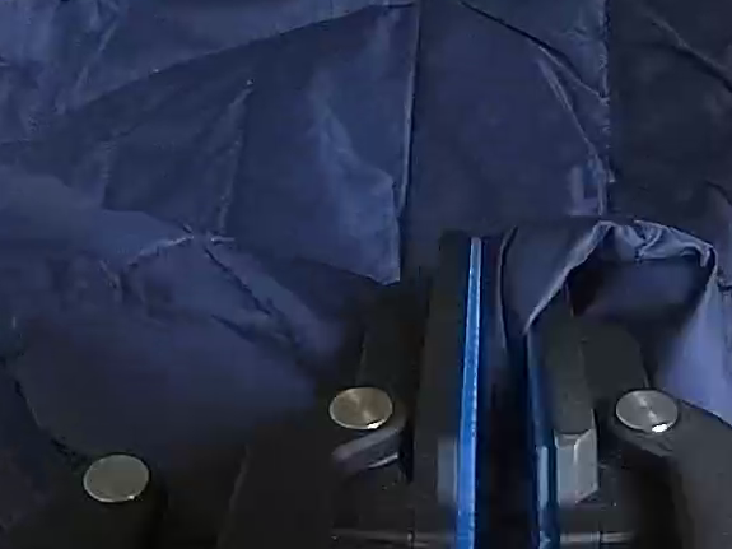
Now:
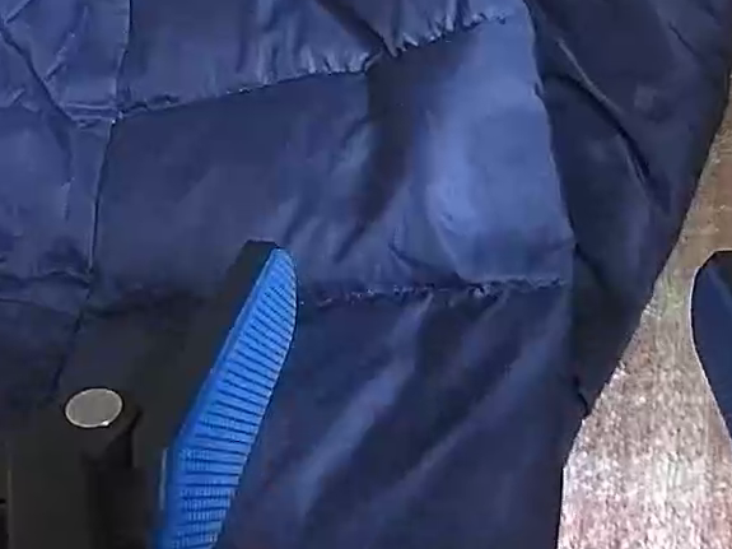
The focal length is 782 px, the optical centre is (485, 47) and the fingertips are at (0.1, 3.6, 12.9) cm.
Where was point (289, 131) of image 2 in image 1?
[428, 151]
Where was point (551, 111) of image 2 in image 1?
[662, 79]
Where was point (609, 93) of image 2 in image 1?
[708, 53]
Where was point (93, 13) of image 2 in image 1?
[212, 80]
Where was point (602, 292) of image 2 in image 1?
out of view
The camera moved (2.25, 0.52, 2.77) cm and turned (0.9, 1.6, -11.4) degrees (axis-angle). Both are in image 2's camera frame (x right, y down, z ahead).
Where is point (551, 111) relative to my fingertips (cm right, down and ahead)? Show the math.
In image 1: (662, 79)
Lens distortion: small
Without the rotation = (662, 79) rotated by (-0.9, -1.6, 11.4) degrees = (629, 123)
Parallax in x = 629 - 551 = 78 px
Pixels from centre = 629 - 485 = 144 px
Depth = (focal length · move right - pixels from centre · move ahead) / parallax = (782 · 2.25 - 144 · 2.77) / 78 = (1759.5 - 398.88) / 78 = 1360.62 / 78 = 17.4 cm
Right of the camera = (x - centre x) · depth / focal length = (551 - 485) · 17.4 / 782 = 1.5 cm
Down from the camera = (y - centre y) · depth / focal length = (111 - 47) · 17.4 / 782 = 1.4 cm
Offset = (right, down, depth) - fingertips = (1.5, 1.4, 17.4) - (0.1, 3.6, 12.9) = (1.4, -2.2, 4.5) cm
Is that point where the fingertips would close? no
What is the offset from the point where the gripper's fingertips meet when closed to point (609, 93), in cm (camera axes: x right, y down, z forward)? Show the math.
In image 1: (708, 53)
Lens distortion: too large to triangulate
Depth ≈ 16.3 cm
Right of the camera = (x - centre x) · depth / focal length = (609 - 485) · 16.3 / 782 = 2.6 cm
Down from the camera = (y - centre y) · depth / focal length = (93 - 47) · 16.3 / 782 = 1.0 cm
Offset = (right, down, depth) - fingertips = (2.6, 1.0, 16.3) - (0.1, 3.6, 12.9) = (2.5, -2.6, 3.4) cm
Is that point where the fingertips would close? no
